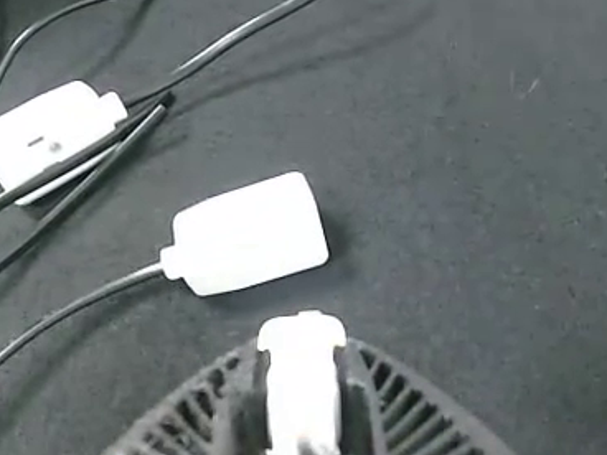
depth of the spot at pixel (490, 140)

26.9 cm

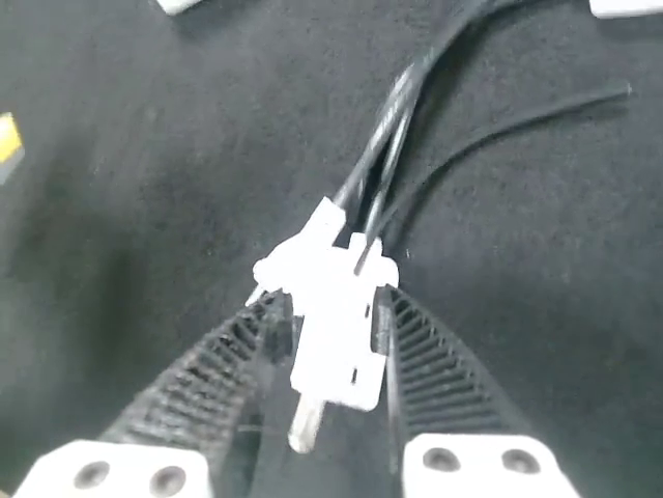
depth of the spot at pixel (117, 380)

18.6 cm

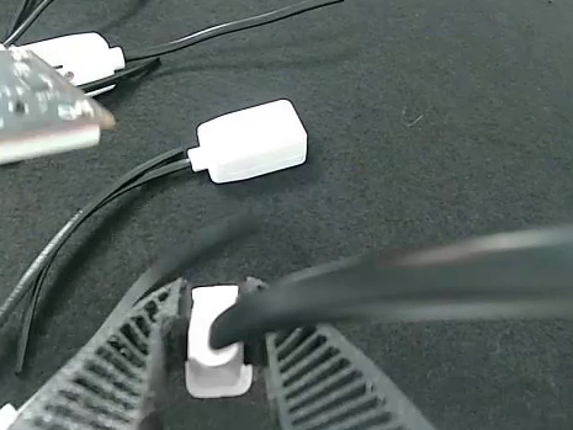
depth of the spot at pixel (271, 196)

26.5 cm

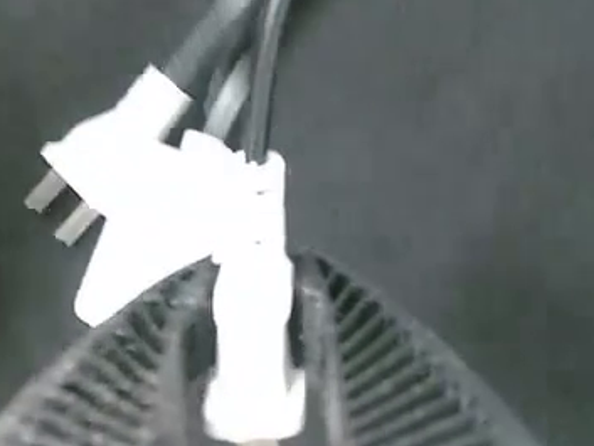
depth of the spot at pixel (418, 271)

20.9 cm

